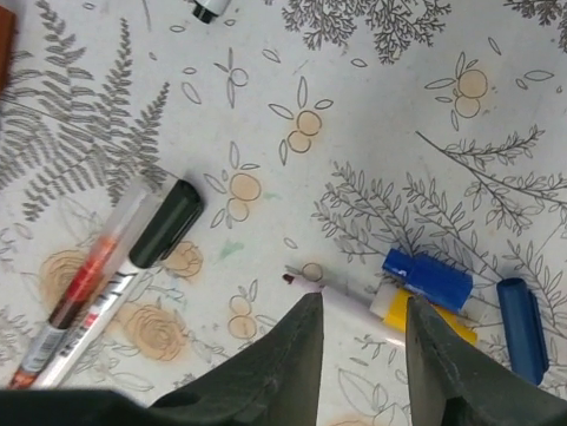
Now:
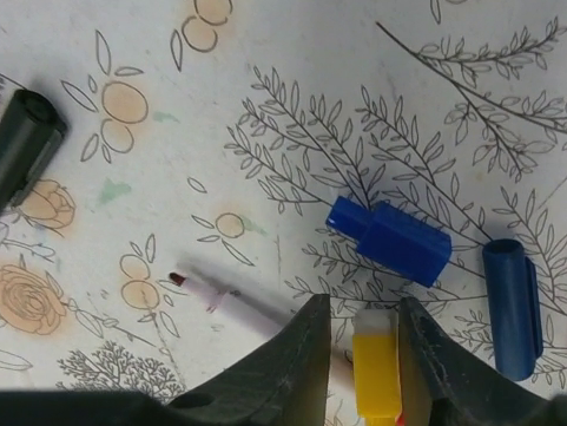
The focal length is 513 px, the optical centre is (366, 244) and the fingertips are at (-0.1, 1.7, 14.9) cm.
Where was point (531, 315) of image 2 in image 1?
[537, 337]
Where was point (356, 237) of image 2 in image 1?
[403, 278]
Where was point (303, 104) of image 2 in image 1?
[367, 185]
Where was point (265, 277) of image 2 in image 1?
[336, 312]
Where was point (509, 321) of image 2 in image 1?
[520, 341]
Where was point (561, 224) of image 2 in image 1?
[554, 266]
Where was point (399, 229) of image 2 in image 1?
[434, 271]
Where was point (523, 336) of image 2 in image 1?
[532, 354]
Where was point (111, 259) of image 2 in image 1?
[224, 299]
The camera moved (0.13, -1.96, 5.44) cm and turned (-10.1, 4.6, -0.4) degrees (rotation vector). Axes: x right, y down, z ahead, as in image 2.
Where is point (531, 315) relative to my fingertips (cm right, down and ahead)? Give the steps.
Same point in image 1: (537, 337)
Lens distortion: small
Corrected for the turn = (537, 337) rotated by (10.1, -4.6, 0.4) degrees = (490, 245)
Parallax in y = 245 − 315 = -70 px
Pixels from centre = 245 − 244 = 1 px
Depth = (focal length × move down − pixels from centre × move ahead) ÷ parallax = (513 × (-1.96) − 1 × 5.44) ÷ (-70) = (-1005.48 − 5.44) ÷ (-70) = -1010.92 ÷ (-70) = 14.4 cm
Right of the camera = (x − centre x) × depth ÷ focal length = (531 − 366) × 14.4 ÷ 513 = 4.6 cm
Down from the camera = (y − centre y) × depth ÷ focal length = (315 − 244) × 14.4 ÷ 513 = 2.0 cm
Offset = (right, down, depth) − fingertips = (4.6, 2.0, 14.4) − (-0.1, 1.7, 14.9) = (4.7, 0.3, -0.5) cm
Would the fingertips close on that exact spot? maybe
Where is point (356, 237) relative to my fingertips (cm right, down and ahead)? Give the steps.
Same point in image 1: (403, 278)
Lens distortion: small
Corrected for the turn = (403, 278) rotated by (10.1, -4.6, 0.4) degrees = (362, 187)
Parallax in y = 187 − 237 = -50 px
Pixels from centre = 187 − 244 = -57 px
Depth = (focal length × move down − pixels from centre × move ahead) ÷ parallax = (513 × (-1.96) − (-57) × 5.44) ÷ (-50) = (-1005.48 − (-310.08)) ÷ (-50) = -695.4 ÷ (-50) = 13.9 cm
Right of the camera = (x − centre x) × depth ÷ focal length = (356 − 366) × 13.9 ÷ 513 = -0.3 cm
Down from the camera = (y − centre y) × depth ÷ focal length = (237 − 244) × 13.9 ÷ 513 = -0.2 cm
Offset = (right, down, depth) − fingertips = (-0.3, -0.2, 13.9) − (-0.1, 1.7, 14.9) = (-0.2, -1.9, -1.0) cm
Would the fingertips close on that exact spot? no
